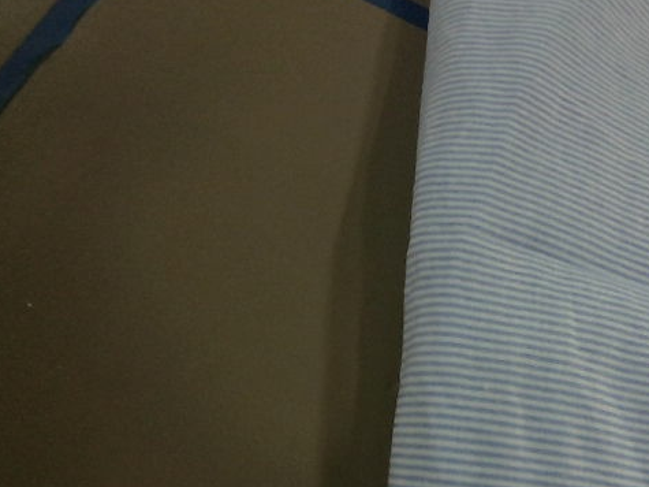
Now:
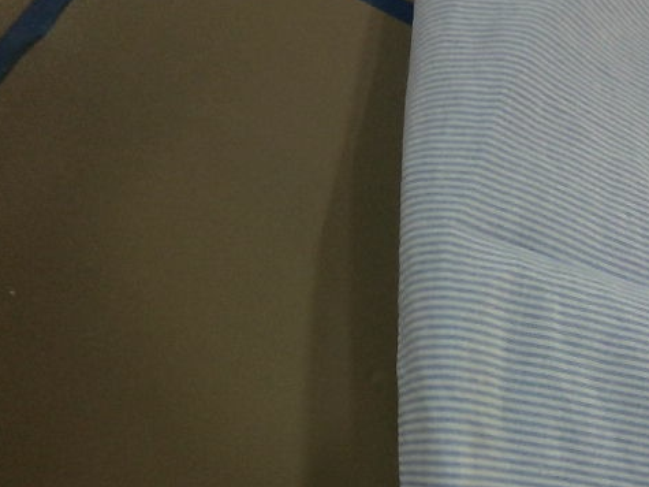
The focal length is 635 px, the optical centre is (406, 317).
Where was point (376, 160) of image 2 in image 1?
[393, 167]
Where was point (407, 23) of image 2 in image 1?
[422, 28]
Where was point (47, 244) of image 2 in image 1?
[64, 254]
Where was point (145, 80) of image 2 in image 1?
[161, 88]
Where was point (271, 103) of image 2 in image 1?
[287, 110]
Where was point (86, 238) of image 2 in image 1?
[103, 248]
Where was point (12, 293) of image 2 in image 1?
[30, 304]
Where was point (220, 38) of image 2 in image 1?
[236, 46]
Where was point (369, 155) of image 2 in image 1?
[386, 162]
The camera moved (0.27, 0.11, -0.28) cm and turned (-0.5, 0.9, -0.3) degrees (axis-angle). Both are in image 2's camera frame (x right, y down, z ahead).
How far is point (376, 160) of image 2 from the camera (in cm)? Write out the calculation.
Match in image 1: (393, 167)
Lens distortion: small
Corrected for the turn = (393, 167) rotated by (0.5, -0.9, 0.3) degrees = (384, 161)
Disparity in x = 384 - 376 = 8 px, too small to triangulate
Depth ~ 21.6 cm
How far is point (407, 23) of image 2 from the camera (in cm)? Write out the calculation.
Match in image 1: (422, 28)
Lens distortion: small
Corrected for the turn = (422, 28) rotated by (0.5, -0.9, 0.3) degrees = (414, 21)
Disparity in x = 414 - 407 = 7 px, too small to triangulate
Depth ~ 23.8 cm
